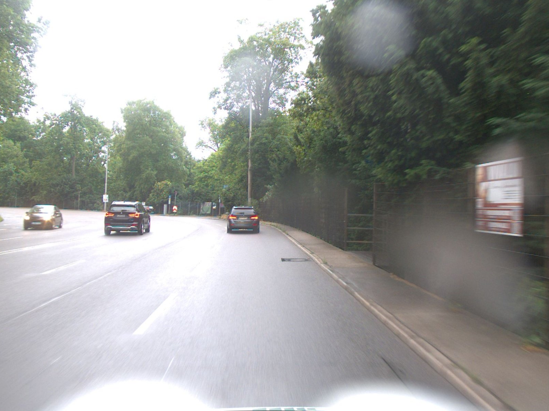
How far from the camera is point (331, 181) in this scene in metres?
20.7

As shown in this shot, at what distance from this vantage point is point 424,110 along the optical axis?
337 inches

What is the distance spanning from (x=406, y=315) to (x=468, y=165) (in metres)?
3.00

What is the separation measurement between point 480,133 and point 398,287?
2818 mm

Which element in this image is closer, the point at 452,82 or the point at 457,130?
the point at 457,130

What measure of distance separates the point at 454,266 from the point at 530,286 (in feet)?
6.81

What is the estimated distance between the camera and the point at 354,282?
34.0 feet

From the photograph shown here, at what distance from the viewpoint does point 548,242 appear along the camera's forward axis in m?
7.48

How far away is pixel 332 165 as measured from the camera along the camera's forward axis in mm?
19333

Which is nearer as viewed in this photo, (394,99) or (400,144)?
(394,99)

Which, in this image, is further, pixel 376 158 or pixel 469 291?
pixel 376 158

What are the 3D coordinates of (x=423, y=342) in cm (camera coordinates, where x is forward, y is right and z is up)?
(587, 157, -138)

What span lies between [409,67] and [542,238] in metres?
2.88

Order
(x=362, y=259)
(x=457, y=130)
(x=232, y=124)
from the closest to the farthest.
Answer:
(x=457, y=130) → (x=362, y=259) → (x=232, y=124)

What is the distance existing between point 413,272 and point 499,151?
3.04 m

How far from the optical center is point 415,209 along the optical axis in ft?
33.6

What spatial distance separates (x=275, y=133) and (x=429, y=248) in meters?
45.4

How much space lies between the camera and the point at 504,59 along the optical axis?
785cm

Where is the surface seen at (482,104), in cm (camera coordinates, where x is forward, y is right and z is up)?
(829, 310, 143)

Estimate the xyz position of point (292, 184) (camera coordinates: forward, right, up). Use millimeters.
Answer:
(33628, 1075, 1239)

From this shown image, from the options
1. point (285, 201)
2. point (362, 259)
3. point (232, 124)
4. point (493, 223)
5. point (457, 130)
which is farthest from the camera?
point (232, 124)

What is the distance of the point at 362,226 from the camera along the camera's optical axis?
58.0 feet

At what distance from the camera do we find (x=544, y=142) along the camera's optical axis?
6710 millimetres
